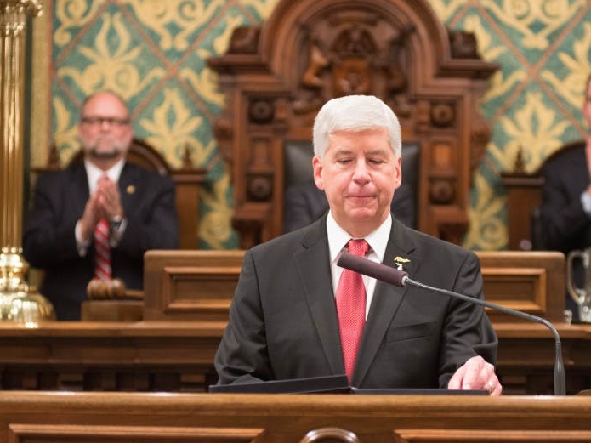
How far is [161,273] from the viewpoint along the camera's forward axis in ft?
24.7

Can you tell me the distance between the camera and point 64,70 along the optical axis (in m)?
11.8

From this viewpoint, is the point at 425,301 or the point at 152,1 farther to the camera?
the point at 152,1

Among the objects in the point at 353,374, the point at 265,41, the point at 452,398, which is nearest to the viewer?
the point at 452,398

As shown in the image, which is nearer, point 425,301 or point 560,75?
point 425,301

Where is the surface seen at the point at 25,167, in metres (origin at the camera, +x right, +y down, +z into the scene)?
(-1.27, -0.25, 11.40)

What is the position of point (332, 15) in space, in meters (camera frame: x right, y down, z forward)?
(0.17, -0.98, 11.48)

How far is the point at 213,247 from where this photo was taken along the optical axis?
1164cm

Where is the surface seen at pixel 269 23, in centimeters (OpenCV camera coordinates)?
(-12, -93, 1133)

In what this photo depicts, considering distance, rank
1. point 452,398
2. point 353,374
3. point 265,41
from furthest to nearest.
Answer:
1. point 265,41
2. point 353,374
3. point 452,398

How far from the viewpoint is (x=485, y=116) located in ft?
38.3

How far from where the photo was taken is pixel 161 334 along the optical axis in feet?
24.2

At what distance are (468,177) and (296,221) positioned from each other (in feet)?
5.99

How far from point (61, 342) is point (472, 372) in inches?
128

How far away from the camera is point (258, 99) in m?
11.5

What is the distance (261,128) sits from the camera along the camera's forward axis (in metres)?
11.5

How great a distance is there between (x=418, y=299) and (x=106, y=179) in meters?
3.92

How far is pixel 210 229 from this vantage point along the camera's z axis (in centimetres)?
1167

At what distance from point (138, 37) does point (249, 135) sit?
793 mm

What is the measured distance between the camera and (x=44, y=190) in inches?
416

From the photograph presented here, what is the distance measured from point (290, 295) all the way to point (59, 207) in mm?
5364

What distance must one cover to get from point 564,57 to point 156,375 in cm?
466
